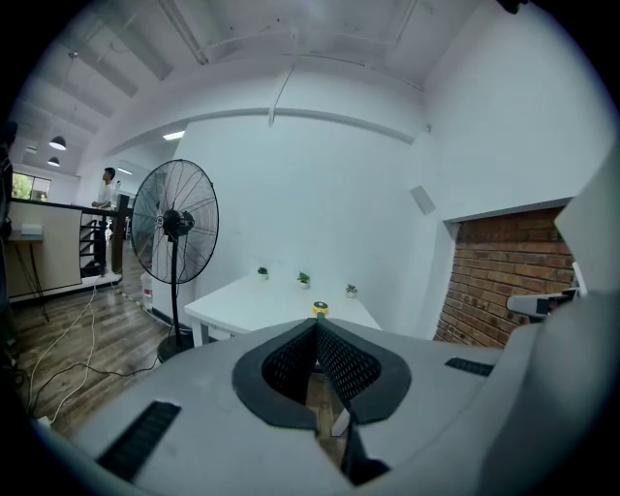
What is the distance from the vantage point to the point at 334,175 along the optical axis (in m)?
0.98

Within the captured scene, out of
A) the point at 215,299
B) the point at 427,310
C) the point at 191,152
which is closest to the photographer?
the point at 215,299

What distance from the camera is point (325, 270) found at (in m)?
0.98

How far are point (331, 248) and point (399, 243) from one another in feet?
1.66

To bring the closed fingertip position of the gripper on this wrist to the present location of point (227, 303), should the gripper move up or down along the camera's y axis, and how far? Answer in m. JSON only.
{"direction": "down", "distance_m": 0.170}

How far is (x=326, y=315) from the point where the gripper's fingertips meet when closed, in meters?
0.58

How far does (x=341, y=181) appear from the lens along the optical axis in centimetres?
97.7

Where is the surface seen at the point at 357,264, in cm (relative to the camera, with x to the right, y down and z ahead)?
(31.1, 11.2, 98.3)

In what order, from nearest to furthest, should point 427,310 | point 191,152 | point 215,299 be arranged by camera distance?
point 215,299, point 427,310, point 191,152

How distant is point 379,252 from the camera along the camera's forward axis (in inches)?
38.63

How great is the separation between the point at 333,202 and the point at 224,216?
81.1cm

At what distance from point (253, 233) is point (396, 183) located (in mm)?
1131

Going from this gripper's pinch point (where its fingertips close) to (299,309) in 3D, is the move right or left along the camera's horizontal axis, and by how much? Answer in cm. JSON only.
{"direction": "left", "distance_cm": 6.8}

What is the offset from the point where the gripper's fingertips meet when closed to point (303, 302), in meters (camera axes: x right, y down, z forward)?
(-0.056, 0.224, 0.612)

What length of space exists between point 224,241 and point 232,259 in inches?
5.69

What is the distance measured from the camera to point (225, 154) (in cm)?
97.7

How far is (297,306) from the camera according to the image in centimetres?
66.4

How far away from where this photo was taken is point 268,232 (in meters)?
0.98

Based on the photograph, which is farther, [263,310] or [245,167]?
[245,167]

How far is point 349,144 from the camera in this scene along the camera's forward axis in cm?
97.1

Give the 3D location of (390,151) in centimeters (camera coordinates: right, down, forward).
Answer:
(62.7, -78.6, 97.1)

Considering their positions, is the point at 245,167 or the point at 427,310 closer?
the point at 427,310

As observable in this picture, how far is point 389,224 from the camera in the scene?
3.212 ft

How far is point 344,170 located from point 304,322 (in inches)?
43.20

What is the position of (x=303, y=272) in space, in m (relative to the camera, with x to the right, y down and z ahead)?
(-0.063, 0.164, 0.986)

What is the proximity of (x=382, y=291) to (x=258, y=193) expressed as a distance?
1.14 m

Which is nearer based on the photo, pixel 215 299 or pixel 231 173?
pixel 215 299
